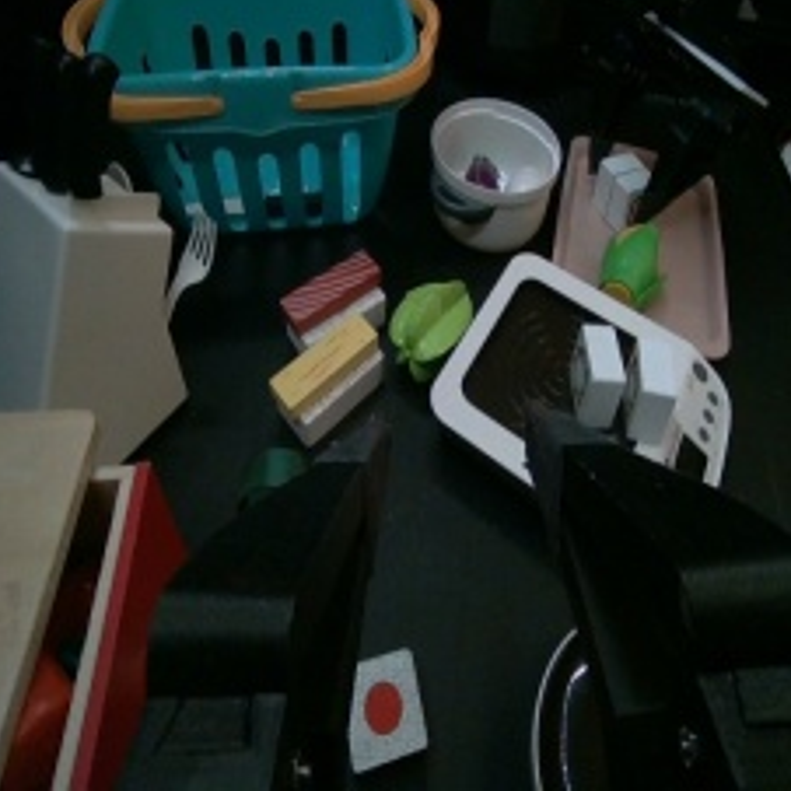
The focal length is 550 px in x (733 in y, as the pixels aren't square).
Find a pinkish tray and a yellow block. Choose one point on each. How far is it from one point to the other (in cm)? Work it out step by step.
Pinkish tray: at (694, 302), depth: about 45.6 cm
Yellow block: at (341, 351), depth: about 36.8 cm
Gap in the image plane: about 28.2 cm
Depth gap = 45.6 - 36.8 = 8.8 cm
Total distance = sqrt(gap in the image plane^2 + depth gap^2) = sqrt(28.2^2 + 8.8^2) = 29.5 cm
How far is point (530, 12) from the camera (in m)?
0.573
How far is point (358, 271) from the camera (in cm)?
40.9
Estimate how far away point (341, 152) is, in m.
0.419
